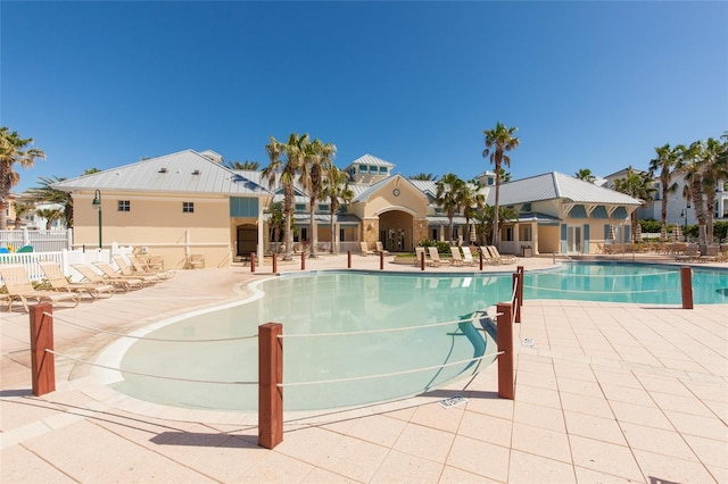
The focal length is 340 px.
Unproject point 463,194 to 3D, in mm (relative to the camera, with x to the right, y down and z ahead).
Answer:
(8583, -4071, 29281)

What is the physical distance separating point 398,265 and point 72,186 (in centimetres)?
1759

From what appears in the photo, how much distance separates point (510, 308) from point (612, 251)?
3108 cm

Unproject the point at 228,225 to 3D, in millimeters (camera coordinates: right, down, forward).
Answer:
(-7819, -949, 19531)

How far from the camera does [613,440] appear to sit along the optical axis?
3.01 meters

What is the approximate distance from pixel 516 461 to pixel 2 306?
40.2 feet

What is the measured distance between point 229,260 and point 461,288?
1335cm

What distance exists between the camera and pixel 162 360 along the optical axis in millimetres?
6188

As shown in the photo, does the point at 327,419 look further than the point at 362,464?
Yes

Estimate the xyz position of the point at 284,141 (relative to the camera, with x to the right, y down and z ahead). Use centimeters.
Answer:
(-510, -650, 2192)

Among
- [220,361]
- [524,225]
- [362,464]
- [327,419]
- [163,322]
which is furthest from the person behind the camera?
[524,225]

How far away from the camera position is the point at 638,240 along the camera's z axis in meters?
33.1

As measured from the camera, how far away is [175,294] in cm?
1109

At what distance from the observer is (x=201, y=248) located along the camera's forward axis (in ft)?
63.3

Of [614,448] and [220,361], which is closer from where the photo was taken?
[614,448]

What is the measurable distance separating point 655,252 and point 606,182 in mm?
27756

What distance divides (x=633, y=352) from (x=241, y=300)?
951 centimetres

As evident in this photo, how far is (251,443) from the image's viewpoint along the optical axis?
2.98 m

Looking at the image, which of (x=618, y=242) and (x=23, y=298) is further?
(x=618, y=242)

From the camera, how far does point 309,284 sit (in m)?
15.0

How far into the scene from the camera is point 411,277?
55.5 ft

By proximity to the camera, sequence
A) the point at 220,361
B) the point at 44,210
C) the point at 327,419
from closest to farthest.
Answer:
the point at 327,419 < the point at 220,361 < the point at 44,210

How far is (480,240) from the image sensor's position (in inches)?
1283
